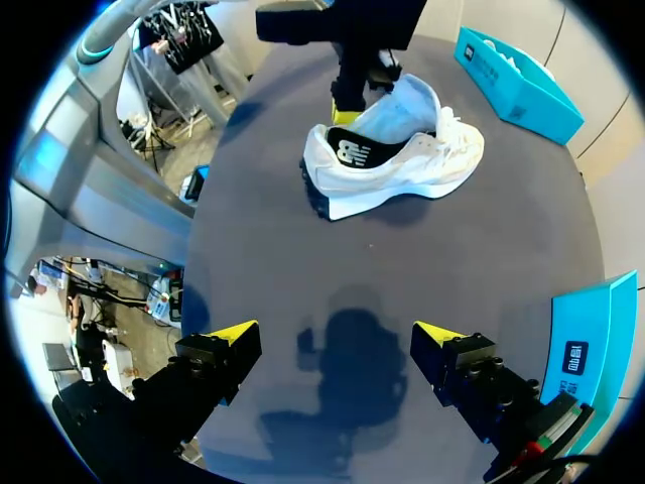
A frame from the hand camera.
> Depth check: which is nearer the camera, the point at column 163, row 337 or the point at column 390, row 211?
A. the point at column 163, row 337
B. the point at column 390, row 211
B
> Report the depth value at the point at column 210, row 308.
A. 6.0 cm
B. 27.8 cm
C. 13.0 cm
B
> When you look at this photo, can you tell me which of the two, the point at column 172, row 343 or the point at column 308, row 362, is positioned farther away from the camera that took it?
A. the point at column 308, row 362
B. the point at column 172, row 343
B
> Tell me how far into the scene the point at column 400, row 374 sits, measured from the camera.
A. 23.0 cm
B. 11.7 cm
A
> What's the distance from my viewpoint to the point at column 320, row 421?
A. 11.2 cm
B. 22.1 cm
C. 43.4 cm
B
